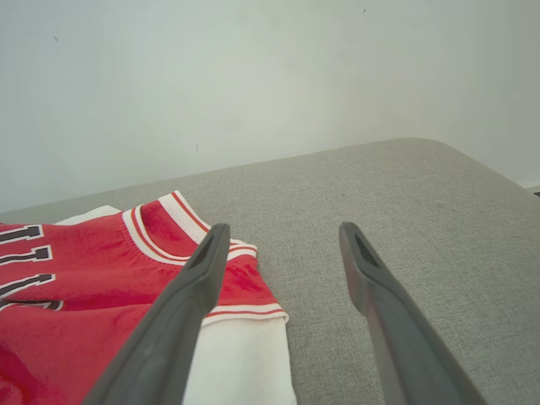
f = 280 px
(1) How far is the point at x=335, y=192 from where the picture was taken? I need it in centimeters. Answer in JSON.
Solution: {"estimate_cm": 31.7}
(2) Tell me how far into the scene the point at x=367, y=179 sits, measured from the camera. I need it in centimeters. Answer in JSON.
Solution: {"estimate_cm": 33.3}
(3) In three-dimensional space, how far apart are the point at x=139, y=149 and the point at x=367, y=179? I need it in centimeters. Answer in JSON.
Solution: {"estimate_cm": 46.7}
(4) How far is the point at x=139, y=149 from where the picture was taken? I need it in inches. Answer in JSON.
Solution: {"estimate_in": 23.0}
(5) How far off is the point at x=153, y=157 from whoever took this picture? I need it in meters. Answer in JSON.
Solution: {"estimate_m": 0.594}
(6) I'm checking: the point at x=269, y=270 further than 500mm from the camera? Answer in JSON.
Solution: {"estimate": false}
